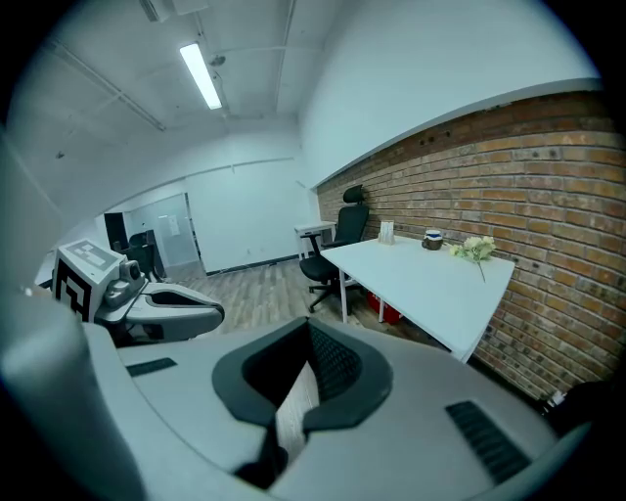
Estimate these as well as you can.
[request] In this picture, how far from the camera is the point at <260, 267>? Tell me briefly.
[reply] The point at <260, 267> is at a depth of 296.5 cm.
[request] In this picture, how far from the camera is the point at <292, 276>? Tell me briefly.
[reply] The point at <292, 276> is at a depth of 237.8 cm.
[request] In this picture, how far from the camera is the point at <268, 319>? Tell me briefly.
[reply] The point at <268, 319> is at a depth of 141.4 cm.
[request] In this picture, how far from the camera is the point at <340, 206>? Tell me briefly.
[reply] The point at <340, 206> is at a depth of 205.0 cm.
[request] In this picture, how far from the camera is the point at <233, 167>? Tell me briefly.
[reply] The point at <233, 167> is at a depth of 250.4 cm.
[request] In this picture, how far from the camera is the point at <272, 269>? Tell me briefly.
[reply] The point at <272, 269> is at a depth of 278.4 cm.
